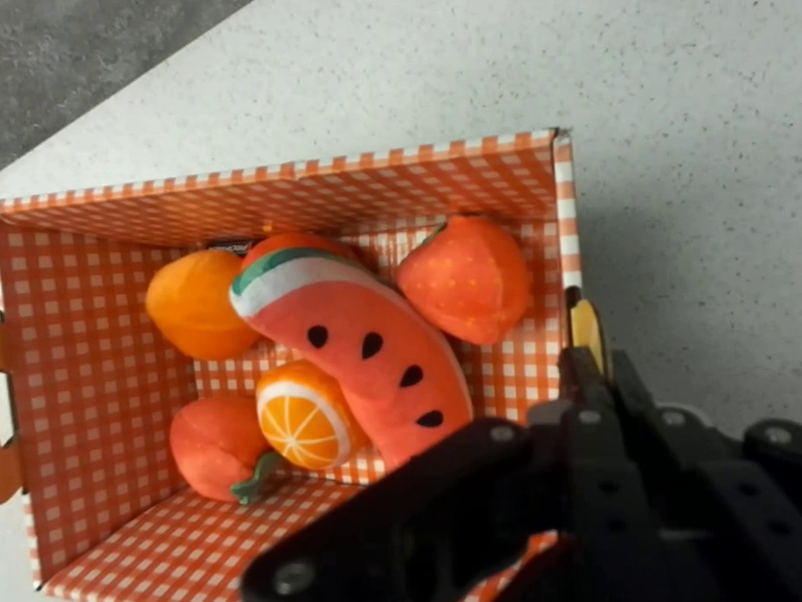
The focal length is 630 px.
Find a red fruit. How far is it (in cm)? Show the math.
Position in the image: (463, 276)
Edges: (429, 238), (515, 324)
Apparent span = √((515 - 429)² + (324 - 238)²) = 122 px
Real span ≈ 4.8 cm
Distance = focal length × real span / apparent span = 630 × 4.8 / 122 = 24.8 cm
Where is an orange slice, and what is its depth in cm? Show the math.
Position in the image: (311, 428)
Edges: (279, 367), (330, 466)
Apparent span = √((330 - 279)² + (466 - 367)²) = 111 px
Real span ≈ 5.1 cm
Distance = focal length × real span / apparent span = 630 × 5.1 / 111 = 28.9 cm
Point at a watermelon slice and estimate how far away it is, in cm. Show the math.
Position in the image: (311, 299)
Edges: (327, 373), (404, 299)
Apparent span = √((404 - 327)² + (373 - 299)²) = 107 px
Real span ≈ 4.1 cm
Distance = focal length × real span / apparent span = 630 × 4.1 / 107 = 24.1 cm
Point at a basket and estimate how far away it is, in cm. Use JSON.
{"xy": [142, 550], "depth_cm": 29.5}
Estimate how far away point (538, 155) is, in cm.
18.5
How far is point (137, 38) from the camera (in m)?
1.403
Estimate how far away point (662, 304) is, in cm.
29.7
